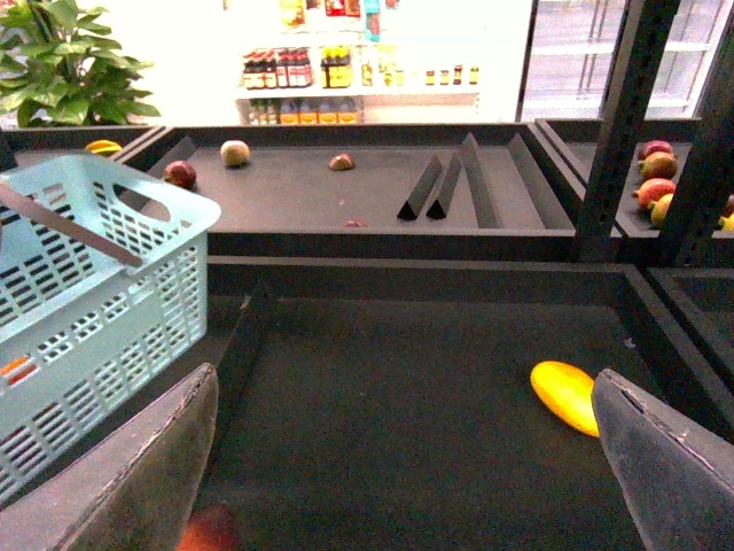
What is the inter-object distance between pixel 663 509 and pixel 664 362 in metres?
0.65

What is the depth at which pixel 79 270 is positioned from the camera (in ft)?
2.08

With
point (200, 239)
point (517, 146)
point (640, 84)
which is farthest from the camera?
point (517, 146)

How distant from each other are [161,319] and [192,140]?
4.075ft

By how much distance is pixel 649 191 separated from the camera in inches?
39.98

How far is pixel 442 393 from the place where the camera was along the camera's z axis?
0.62 meters

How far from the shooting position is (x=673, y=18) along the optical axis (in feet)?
1.87

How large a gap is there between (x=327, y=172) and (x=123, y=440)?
51.82 inches

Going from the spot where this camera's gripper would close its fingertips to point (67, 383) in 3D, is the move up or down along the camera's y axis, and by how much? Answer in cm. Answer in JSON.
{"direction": "down", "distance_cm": 7.1}

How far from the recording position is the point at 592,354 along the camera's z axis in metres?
0.68

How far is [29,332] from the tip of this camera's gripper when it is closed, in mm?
363

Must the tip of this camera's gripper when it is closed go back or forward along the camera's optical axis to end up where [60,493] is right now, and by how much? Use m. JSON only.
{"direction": "back", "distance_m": 0.037}

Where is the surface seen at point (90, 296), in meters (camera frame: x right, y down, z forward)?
(-0.233, 0.013, 0.381)

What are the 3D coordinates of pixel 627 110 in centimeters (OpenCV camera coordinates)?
(36.7, -24.0, 63.7)

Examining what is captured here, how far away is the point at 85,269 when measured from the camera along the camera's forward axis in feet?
2.08

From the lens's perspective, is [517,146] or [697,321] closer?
[697,321]

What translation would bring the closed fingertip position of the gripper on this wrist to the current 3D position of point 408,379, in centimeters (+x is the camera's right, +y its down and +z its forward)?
(5.2, 11.7, 54.8)

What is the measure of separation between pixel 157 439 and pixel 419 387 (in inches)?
22.99

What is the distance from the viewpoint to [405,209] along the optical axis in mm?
1082

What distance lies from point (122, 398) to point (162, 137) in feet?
3.90

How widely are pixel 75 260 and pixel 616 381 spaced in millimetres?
693

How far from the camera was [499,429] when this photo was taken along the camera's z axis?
570mm

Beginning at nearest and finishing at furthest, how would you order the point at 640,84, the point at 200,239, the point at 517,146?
1. the point at 200,239
2. the point at 640,84
3. the point at 517,146

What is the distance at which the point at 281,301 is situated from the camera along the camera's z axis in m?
0.81

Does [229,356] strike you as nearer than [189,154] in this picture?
Yes

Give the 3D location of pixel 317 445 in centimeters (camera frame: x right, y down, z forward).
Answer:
(-6.2, 20.4, 56.4)
